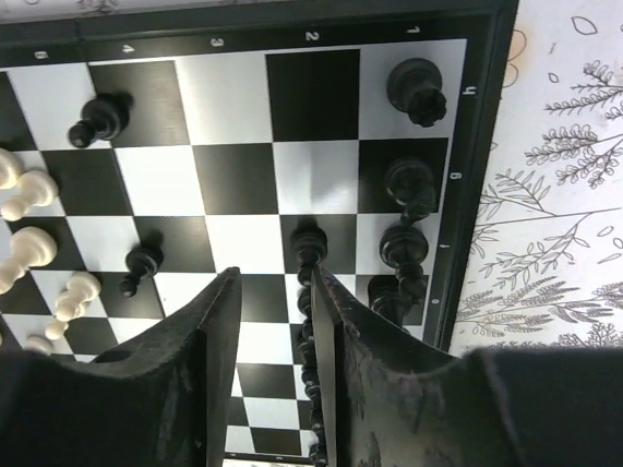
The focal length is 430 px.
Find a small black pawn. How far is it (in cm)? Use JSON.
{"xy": [105, 115], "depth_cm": 15.3}
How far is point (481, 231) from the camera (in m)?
0.190
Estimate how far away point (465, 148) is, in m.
0.152
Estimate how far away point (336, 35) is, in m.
0.137
